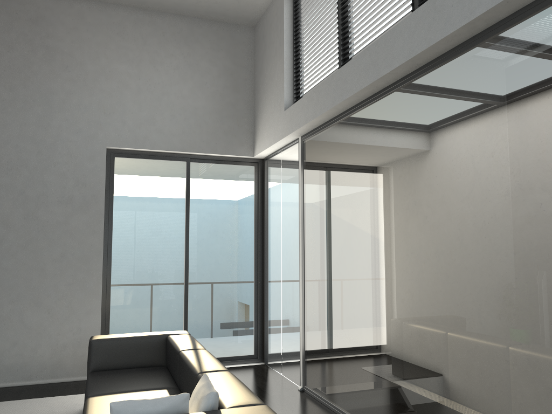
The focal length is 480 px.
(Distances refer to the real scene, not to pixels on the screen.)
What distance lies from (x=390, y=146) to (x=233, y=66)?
135 inches

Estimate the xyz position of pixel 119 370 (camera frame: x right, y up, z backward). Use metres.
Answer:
(-1.40, -1.46, -4.29)

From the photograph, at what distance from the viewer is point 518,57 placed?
250cm

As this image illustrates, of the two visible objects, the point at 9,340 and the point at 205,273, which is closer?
the point at 9,340

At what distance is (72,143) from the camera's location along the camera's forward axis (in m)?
5.61

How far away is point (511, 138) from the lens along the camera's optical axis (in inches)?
99.6

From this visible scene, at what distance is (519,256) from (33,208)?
4.97 m

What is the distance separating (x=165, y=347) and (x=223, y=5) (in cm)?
412

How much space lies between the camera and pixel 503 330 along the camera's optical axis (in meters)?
2.54

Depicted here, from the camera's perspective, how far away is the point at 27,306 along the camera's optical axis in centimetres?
530

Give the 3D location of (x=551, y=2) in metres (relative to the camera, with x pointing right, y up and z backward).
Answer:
(1.34, 0.99, -2.32)

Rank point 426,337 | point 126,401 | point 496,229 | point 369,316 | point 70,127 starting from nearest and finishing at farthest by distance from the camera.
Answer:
point 126,401
point 496,229
point 426,337
point 369,316
point 70,127

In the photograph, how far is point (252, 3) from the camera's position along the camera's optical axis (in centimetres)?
591

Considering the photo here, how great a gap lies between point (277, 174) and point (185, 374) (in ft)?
10.1

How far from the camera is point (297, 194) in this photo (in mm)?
5313

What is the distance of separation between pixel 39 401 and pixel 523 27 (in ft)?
16.4

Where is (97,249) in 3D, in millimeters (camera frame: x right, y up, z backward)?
(-2088, -502, -5603)

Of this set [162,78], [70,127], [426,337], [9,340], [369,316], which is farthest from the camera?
[162,78]

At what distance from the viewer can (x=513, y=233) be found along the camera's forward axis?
8.19 feet

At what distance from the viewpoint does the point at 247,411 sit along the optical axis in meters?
2.33

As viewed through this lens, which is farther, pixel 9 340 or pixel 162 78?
pixel 162 78

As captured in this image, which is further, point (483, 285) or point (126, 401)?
point (483, 285)

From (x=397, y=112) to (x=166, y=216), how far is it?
11.3ft
